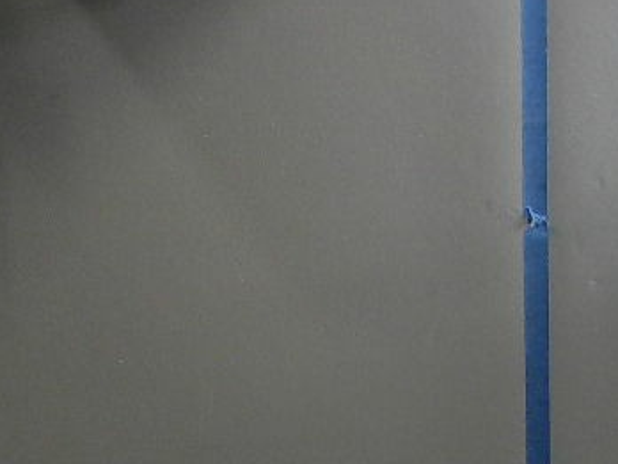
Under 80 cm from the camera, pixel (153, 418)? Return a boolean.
True

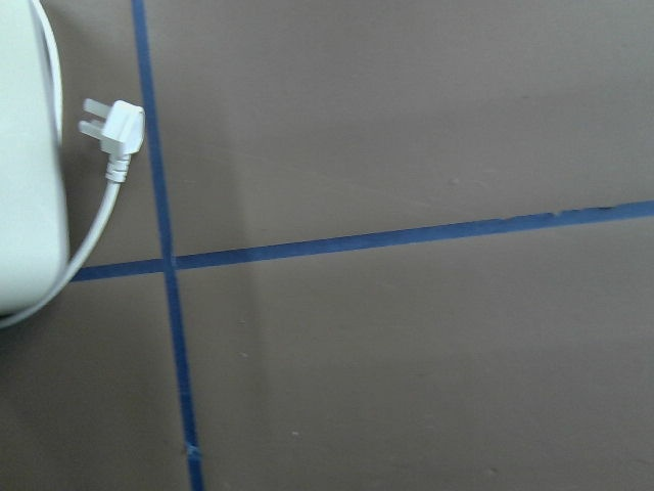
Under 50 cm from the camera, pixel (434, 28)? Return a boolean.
True

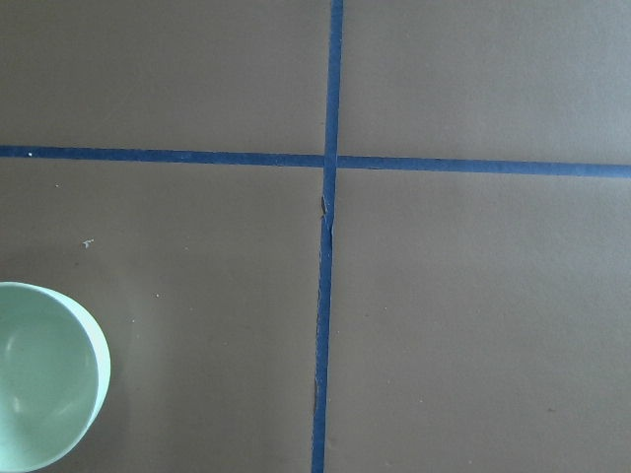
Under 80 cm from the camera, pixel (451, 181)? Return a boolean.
True

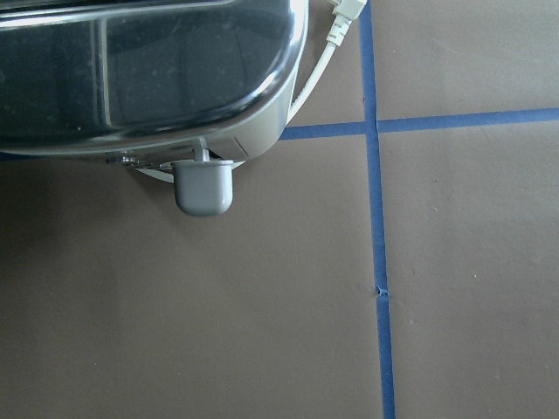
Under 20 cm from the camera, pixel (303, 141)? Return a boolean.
False

